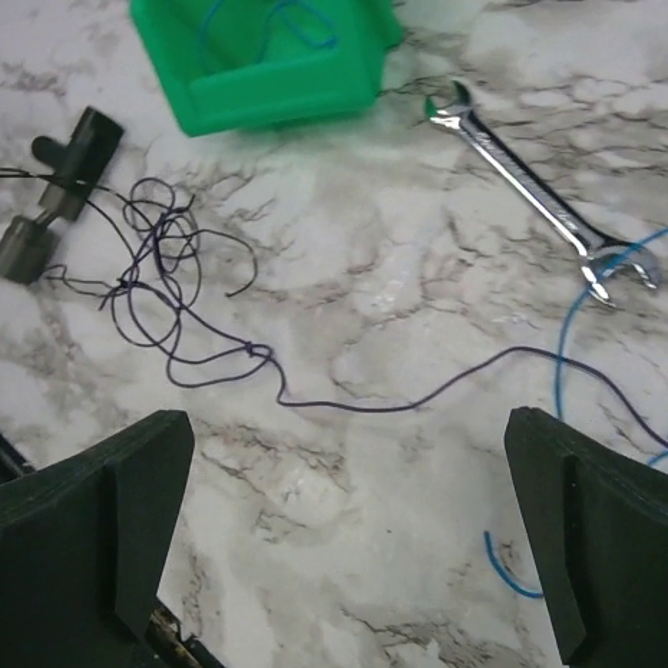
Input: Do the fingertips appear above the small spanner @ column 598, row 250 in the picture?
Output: no
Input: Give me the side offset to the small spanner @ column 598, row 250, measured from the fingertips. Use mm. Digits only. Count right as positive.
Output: +105
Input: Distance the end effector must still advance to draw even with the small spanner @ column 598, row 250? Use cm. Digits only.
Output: 10.6
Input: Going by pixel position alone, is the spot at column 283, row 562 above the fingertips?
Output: no
